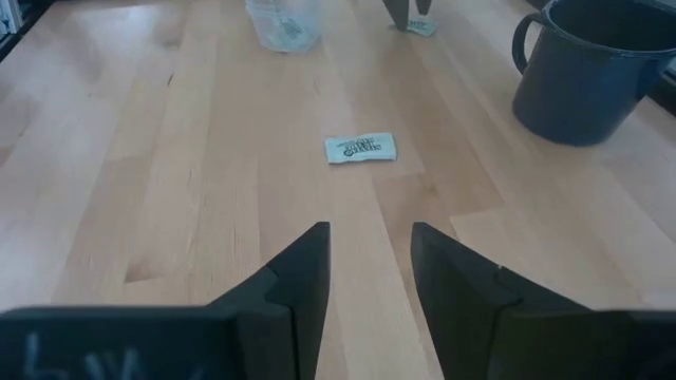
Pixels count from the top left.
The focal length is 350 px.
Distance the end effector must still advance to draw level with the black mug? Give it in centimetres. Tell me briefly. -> 15.7 centimetres along the approach axis.
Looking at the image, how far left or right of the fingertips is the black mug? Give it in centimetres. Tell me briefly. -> 17.3 centimetres to the right, roughly.
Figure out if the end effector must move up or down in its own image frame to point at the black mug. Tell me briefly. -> Head up to aim at the black mug.
